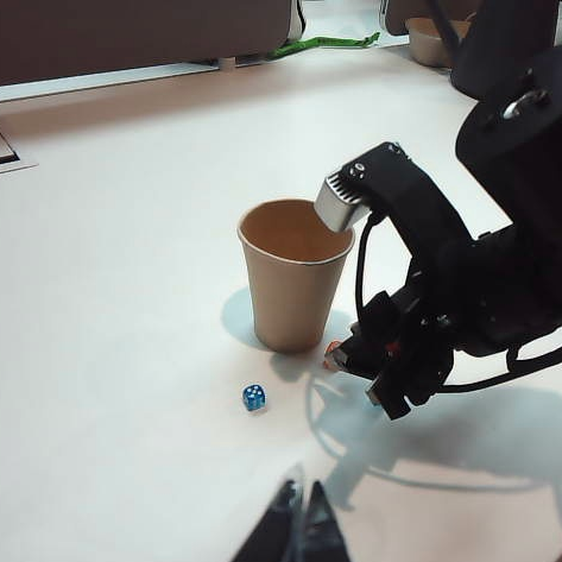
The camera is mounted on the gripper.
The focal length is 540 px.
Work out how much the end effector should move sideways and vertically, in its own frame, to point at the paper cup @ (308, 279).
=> 0.021 metres to the left and 0.080 metres down
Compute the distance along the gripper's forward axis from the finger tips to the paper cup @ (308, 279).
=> 0.232 metres
